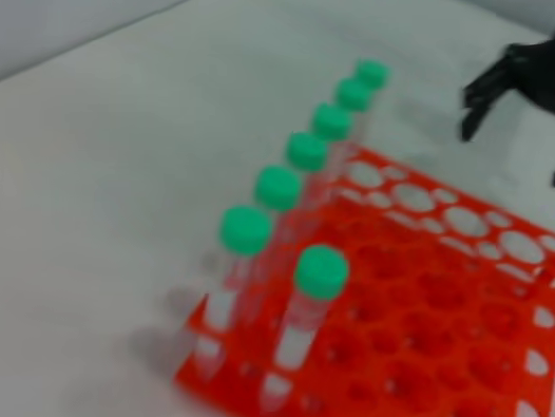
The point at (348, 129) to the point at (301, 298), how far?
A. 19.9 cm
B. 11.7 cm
B
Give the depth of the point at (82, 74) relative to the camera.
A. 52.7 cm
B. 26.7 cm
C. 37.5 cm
A
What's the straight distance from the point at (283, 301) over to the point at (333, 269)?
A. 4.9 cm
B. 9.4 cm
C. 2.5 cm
B
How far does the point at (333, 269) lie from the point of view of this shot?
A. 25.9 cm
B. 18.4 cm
A
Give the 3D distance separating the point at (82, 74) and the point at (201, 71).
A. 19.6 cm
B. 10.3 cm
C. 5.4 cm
B
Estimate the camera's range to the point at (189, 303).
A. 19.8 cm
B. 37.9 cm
B
